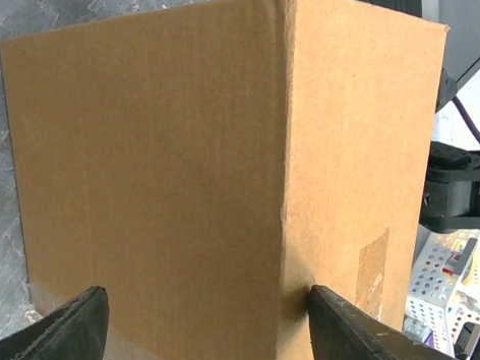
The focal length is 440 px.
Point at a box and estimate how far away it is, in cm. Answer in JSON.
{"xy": [224, 118], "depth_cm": 13.1}
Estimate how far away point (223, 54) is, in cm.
12.6
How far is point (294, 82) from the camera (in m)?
0.12
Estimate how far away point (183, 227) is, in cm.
15.4
